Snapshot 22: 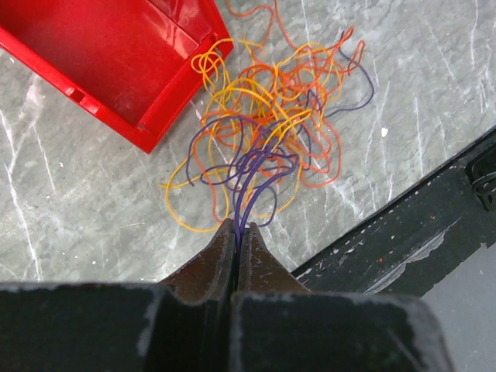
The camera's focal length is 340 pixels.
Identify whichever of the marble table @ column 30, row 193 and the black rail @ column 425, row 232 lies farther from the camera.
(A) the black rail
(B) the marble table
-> (A) the black rail
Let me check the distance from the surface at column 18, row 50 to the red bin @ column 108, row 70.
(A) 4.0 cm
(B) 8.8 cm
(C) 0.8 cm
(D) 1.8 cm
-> (B) 8.8 cm
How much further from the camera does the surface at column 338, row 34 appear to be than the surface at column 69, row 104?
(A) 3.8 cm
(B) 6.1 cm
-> (B) 6.1 cm
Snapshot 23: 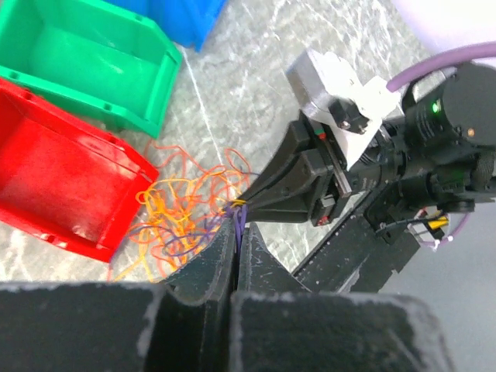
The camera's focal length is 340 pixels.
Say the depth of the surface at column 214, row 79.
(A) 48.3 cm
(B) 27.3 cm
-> (A) 48.3 cm
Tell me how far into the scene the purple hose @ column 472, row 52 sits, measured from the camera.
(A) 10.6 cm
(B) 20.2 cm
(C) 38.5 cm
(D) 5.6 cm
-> (B) 20.2 cm
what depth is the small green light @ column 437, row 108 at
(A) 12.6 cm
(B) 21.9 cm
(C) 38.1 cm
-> (B) 21.9 cm
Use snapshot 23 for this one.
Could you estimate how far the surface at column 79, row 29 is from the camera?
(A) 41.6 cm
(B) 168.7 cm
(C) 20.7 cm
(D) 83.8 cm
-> (A) 41.6 cm
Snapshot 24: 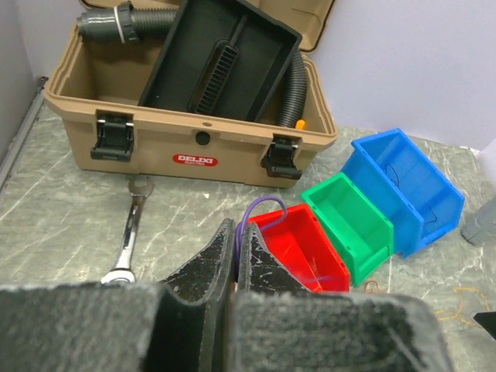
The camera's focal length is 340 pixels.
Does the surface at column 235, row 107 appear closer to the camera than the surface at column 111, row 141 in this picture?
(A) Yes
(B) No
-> (B) No
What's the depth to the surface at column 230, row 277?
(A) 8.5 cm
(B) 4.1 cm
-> (A) 8.5 cm
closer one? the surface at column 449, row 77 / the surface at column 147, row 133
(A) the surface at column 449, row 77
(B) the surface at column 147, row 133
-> (B) the surface at column 147, row 133
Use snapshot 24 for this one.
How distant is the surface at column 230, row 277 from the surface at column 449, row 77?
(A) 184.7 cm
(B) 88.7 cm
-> (B) 88.7 cm
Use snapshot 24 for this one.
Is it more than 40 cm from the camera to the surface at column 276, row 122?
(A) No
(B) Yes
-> (B) Yes
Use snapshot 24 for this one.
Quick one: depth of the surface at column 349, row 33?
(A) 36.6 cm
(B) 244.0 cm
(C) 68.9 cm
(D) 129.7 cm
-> (C) 68.9 cm
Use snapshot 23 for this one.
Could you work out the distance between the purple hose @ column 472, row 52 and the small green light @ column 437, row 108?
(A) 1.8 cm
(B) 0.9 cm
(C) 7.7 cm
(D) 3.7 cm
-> (D) 3.7 cm
